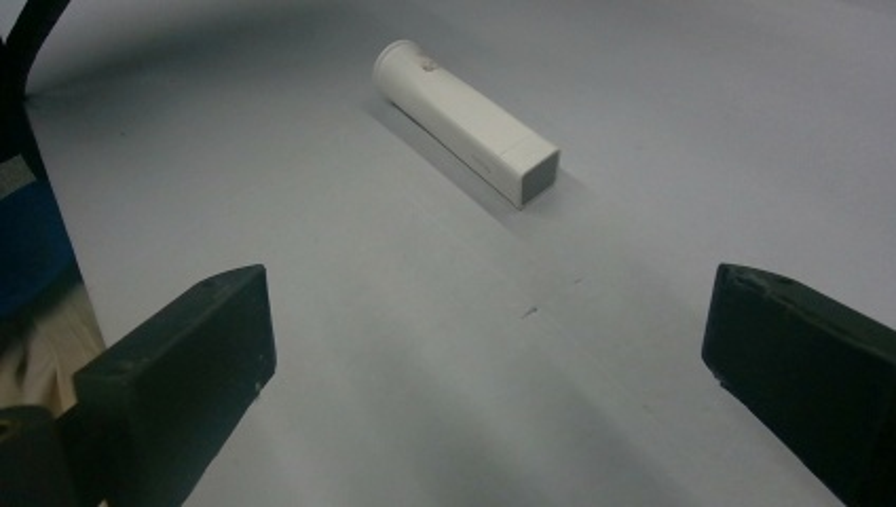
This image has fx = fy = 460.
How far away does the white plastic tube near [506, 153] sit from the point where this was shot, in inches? 6.2 inches.
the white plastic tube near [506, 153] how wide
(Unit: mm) Somewhere near 23 millimetres.
